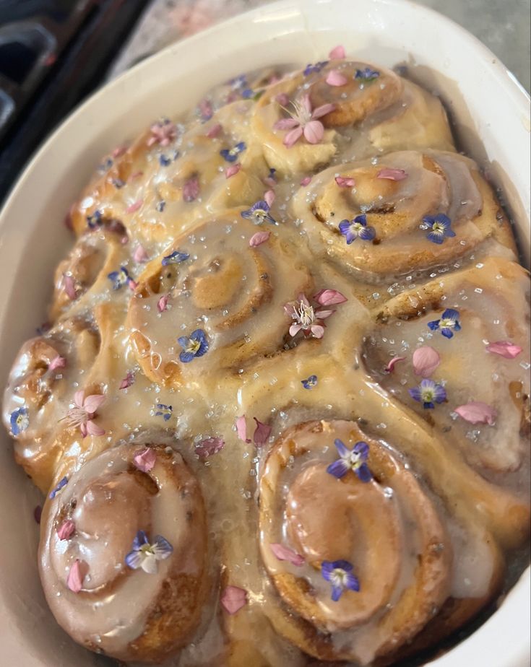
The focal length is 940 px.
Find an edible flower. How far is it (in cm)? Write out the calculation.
Position in the image: (303, 122)
Endpoints: (283, 140), (332, 104)
Apparent size = √((332 − 283)² + (140 − 104)²) = 61 px
Physical size ≈ 2.5 cm
Depth = focal length × physical size / apparent size = 940 × 2.5 / 61 = 38.5 cm
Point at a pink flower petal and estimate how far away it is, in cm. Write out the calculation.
Position in the image: (477, 413)
Endpoints: (455, 408), (495, 416)
Apparent size = √((495 − 455)² + (416 − 408)²) = 41 px
Physical size ≈ 1.4 cm
Depth = focal length × physical size / apparent size = 940 × 1.4 / 41 = 32.1 cm
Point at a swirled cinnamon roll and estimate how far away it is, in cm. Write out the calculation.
Position in the image: (401, 211)
Endpoints: (295, 214), (501, 209)
Apparent size = √((501 − 295)² + (214 − 209)²) = 206 px
Physical size ≈ 7.7 cm
Depth = focal length × physical size / apparent size = 940 × 7.7 / 206 = 35.1 cm
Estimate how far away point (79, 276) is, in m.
0.411
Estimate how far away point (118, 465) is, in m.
0.333
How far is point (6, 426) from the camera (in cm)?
37.7
